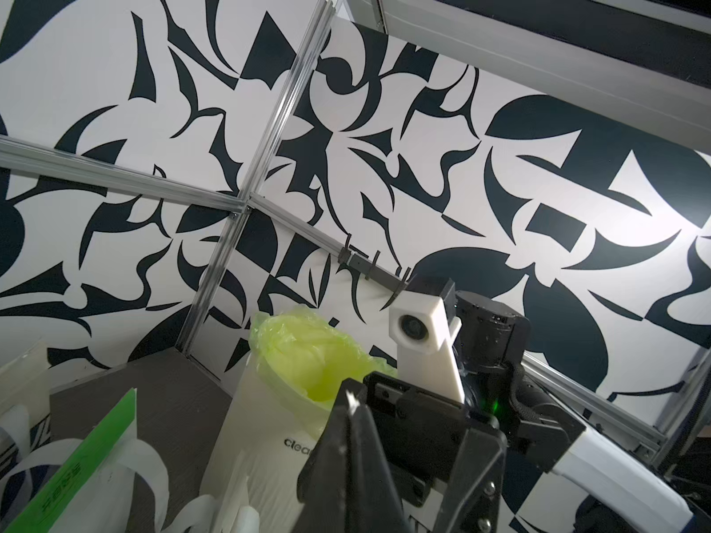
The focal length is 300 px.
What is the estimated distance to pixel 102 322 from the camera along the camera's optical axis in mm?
604

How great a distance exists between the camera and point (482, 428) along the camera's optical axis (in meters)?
0.19

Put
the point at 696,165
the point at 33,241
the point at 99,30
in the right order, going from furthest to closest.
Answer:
the point at 696,165
the point at 33,241
the point at 99,30

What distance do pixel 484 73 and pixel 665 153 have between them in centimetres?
36.7

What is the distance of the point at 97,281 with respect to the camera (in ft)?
1.82

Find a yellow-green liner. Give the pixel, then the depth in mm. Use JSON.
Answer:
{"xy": [311, 360], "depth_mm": 659}

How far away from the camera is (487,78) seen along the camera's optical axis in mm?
648

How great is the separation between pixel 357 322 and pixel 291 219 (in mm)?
294

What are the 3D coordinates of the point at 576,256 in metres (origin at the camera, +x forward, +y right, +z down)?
(0.621, 0.446, -0.020)

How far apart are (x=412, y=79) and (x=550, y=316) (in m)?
0.57

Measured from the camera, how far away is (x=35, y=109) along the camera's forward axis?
0.37 metres

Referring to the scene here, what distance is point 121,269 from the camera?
58.8 cm

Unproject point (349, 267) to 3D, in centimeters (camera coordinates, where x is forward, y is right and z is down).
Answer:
(74.1, -1.4, 0.0)

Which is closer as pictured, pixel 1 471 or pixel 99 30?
pixel 1 471

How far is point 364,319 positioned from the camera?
735 mm

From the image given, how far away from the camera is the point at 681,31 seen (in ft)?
4.48

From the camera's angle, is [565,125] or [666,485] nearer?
[666,485]

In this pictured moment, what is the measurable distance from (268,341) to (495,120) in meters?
0.63
